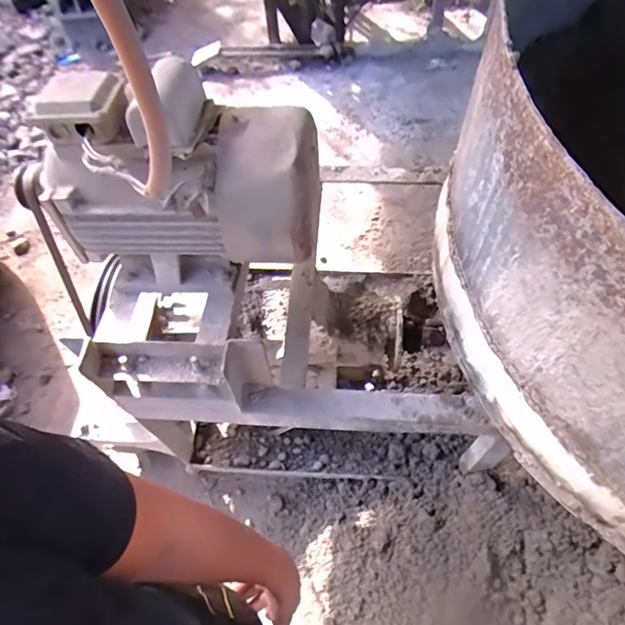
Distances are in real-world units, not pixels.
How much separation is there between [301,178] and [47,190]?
396 mm

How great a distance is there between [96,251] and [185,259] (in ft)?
0.488

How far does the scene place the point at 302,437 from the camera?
1401 millimetres

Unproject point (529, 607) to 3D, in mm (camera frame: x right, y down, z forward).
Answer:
(456, 620, 993)

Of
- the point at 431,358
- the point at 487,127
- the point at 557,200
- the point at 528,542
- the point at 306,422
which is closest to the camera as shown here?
the point at 557,200

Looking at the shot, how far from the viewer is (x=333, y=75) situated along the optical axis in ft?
7.588

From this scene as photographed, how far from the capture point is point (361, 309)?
3.777 ft

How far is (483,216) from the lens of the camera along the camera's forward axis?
2.365 feet

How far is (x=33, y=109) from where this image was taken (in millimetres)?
679

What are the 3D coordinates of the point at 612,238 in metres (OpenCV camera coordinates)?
(0.301, -0.074, 0.473)

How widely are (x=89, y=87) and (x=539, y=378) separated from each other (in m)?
0.781

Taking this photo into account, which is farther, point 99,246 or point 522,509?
point 522,509

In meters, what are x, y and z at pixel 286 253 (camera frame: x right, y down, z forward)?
(-0.043, -0.096, 0.776)

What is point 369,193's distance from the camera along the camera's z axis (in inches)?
74.49

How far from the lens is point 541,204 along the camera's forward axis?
561 mm

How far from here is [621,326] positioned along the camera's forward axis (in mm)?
505

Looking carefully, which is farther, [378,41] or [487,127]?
[378,41]

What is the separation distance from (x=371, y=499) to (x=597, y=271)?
94.3 cm

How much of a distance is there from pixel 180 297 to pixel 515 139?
0.784 meters

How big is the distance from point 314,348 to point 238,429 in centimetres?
44.9

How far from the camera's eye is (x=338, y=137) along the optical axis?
82.13 inches

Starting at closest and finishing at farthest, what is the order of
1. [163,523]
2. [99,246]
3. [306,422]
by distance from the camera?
[163,523]
[99,246]
[306,422]

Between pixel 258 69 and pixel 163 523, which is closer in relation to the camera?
pixel 163 523
